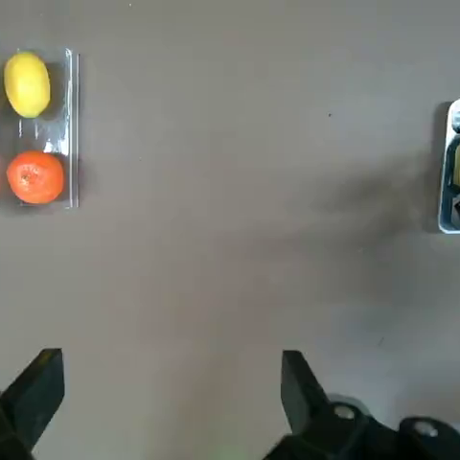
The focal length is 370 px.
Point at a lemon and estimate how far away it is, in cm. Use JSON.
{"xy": [27, 82], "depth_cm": 47.5}
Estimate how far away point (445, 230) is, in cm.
58.1
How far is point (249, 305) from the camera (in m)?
0.62
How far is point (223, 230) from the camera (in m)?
0.59
